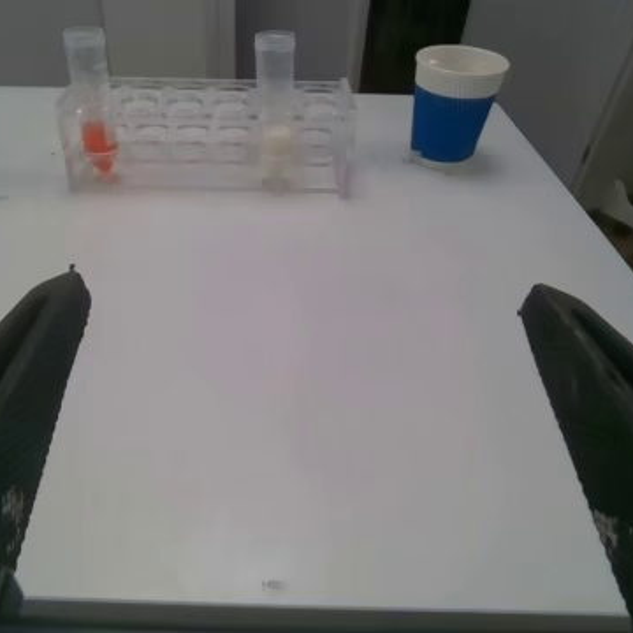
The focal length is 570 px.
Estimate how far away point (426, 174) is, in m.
0.517
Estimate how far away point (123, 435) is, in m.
0.302
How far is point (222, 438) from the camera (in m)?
0.301
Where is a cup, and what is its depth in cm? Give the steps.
Location: (459, 71)
Endpoints: (456, 162), (463, 46)
Apparent size = √((463 − 456)² + (162 − 46)²) = 116 px
Actual size ≈ 10.0 cm
Depth = focal length × actual size / apparent size = 570 × 10.0 / 116 = 49.1 cm
